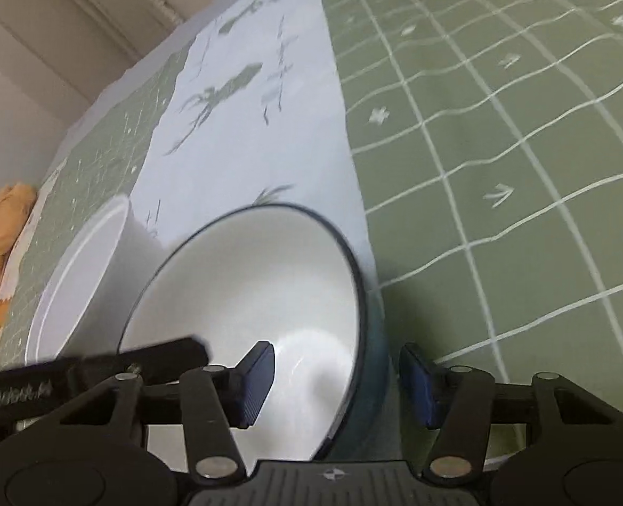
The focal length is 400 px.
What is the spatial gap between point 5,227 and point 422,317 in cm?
130.9

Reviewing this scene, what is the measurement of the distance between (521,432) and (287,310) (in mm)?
106

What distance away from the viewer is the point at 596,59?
17.1 centimetres

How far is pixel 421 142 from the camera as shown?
0.221 m

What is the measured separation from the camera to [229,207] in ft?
1.005

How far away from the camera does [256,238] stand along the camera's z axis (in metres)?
0.161

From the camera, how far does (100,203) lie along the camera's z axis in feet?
1.744

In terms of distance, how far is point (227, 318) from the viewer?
180 millimetres

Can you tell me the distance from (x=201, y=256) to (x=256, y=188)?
131 millimetres

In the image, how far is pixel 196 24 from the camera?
2.904ft

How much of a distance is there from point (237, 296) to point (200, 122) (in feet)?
1.103

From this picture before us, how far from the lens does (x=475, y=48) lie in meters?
0.240

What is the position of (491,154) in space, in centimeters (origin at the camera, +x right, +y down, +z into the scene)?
(9.4, -5.3, 19.0)

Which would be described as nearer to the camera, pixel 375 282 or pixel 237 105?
pixel 375 282

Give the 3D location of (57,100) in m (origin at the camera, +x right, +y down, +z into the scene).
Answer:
(-1.209, -0.718, 1.499)

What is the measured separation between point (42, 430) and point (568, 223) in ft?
0.629

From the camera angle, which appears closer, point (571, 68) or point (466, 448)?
point (466, 448)

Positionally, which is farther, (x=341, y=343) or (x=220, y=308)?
(x=220, y=308)

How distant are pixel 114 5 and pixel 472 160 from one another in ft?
7.451

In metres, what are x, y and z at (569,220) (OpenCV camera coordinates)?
(0.112, -0.015, 0.147)

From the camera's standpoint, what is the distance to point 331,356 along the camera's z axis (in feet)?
0.515

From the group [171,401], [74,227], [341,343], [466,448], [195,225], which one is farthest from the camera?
[74,227]

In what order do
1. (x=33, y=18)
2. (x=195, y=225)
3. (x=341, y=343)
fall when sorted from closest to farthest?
1. (x=341, y=343)
2. (x=195, y=225)
3. (x=33, y=18)
